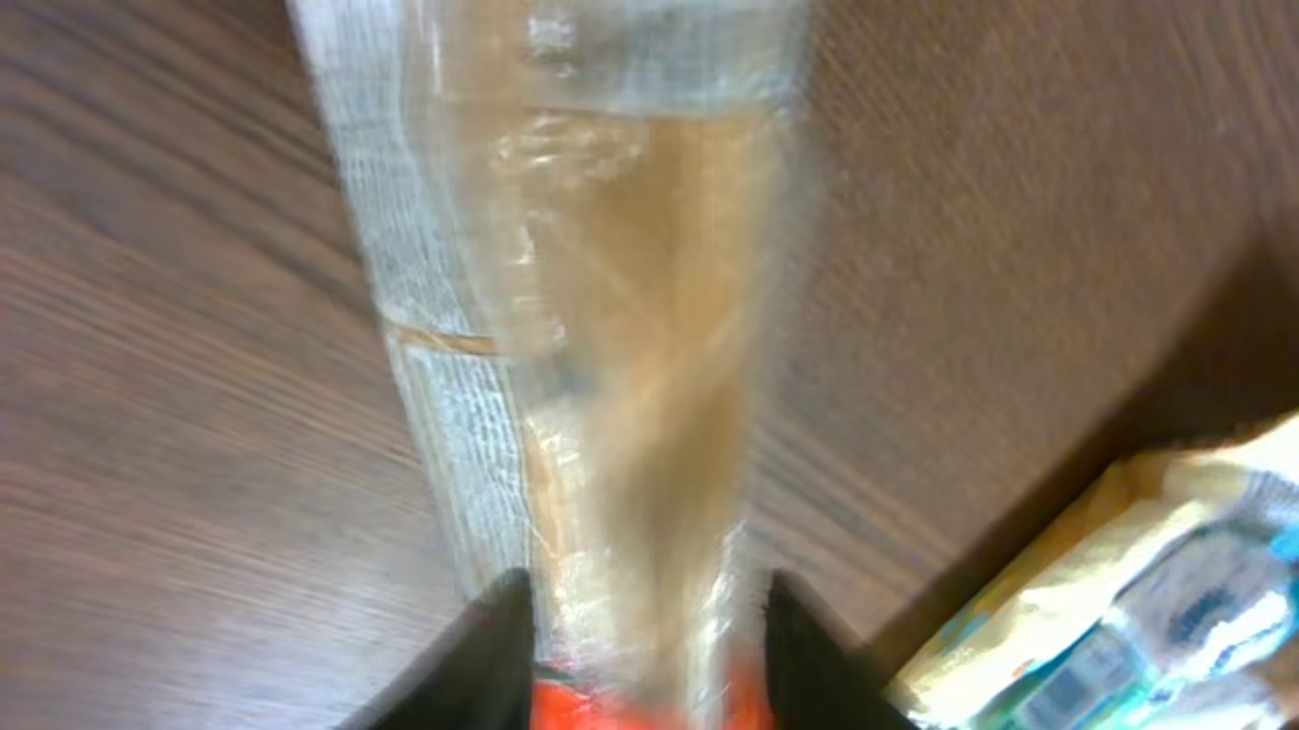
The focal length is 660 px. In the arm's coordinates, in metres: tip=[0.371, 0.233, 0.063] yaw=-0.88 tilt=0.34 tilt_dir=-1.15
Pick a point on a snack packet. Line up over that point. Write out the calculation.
Snack packet: pixel (589, 305)
Where the gripper would land: (553, 385)
Gap right in the image ≈ 0.009 m
Gap up in the image ≈ 0.017 m
Image right, in the arm's axes = (cos(yaw), sin(yaw)) = (cos(-0.88), sin(-0.88)) = (0.637, -0.771)
Image up, in the arm's axes = (-sin(yaw), cos(yaw)) = (0.771, 0.637)
Move = gap right * image right + gap up * image up = 0.009 * (0.637, -0.771) + 0.017 * (0.771, 0.637) = (0.019, 0.004) m
Target = tip + move = (0.371, 0.233) + (0.019, 0.004) = (0.390, 0.237) m
Distance to move = sqrt(0.019^2 + 0.004^2) = 0.019 m
Lined up before the move (within 0.02 m)? 0.019 < 0.02, so yes
